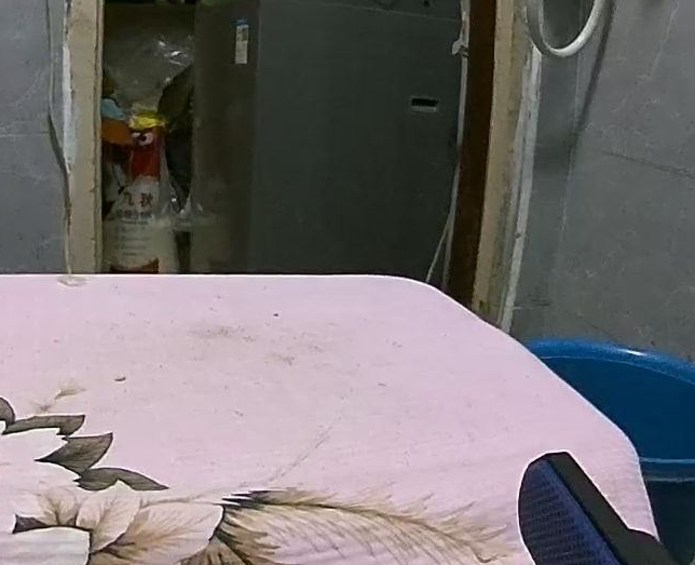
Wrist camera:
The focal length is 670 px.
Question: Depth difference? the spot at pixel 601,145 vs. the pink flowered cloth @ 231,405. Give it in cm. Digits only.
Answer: 75.4

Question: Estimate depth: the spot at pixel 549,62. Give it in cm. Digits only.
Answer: 108.4

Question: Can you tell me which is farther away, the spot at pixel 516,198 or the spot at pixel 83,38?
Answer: spot at pixel 516,198

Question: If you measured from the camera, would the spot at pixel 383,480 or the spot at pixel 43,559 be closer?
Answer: spot at pixel 43,559

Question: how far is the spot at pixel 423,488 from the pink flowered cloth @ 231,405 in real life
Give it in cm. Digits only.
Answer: 10.9

